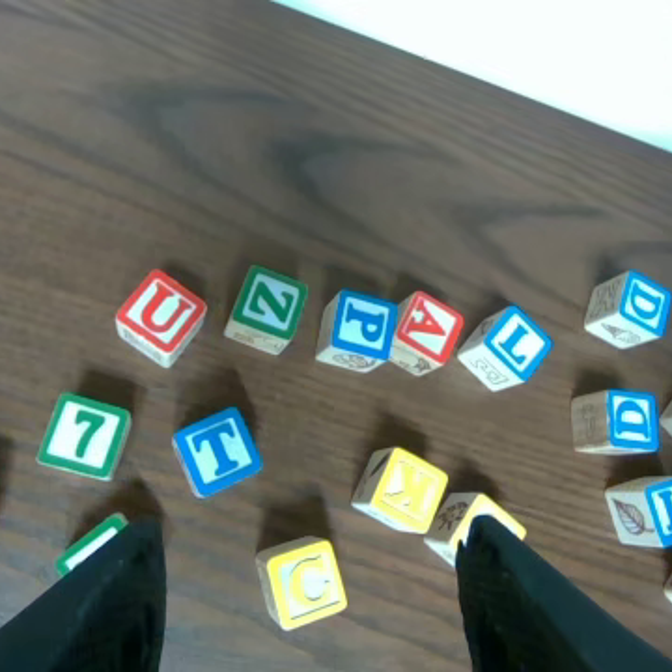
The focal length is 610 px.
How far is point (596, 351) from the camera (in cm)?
35.9
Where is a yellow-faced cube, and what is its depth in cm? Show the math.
Position in the image: (297, 562)
Endpoints: (289, 543), (313, 622)
Size in pixels = √((313 − 289)² + (622 − 543)²) = 83 px
True size ≈ 3.4 cm
Depth = focal length × true size ÷ size in pixels = 610 × 3.4 ÷ 83 = 25.0 cm
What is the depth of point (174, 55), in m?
0.341
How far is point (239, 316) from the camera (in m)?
0.280
